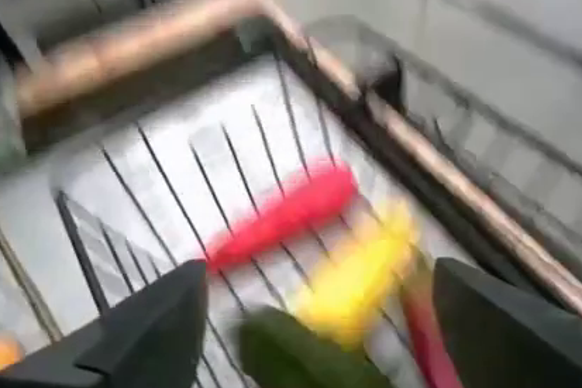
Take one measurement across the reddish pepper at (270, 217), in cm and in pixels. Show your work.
True span ~ 12.4 cm
Endpoints: (210, 248), (352, 177)
Apparent span = sqrt((352 - 210)**2 + (248 - 177)**2) = 159 px
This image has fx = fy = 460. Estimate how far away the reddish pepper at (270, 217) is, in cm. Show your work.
Depth = focal length * true span / apparent span = 460 * 12.4 / 159 = 35.9 cm
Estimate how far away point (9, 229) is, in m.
0.427
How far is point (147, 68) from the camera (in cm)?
53.9
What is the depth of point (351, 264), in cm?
31.0
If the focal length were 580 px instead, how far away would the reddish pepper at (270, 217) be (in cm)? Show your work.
Depth = focal length * true span / apparent span = 580 * 12.4 / 159 = 45.2 cm
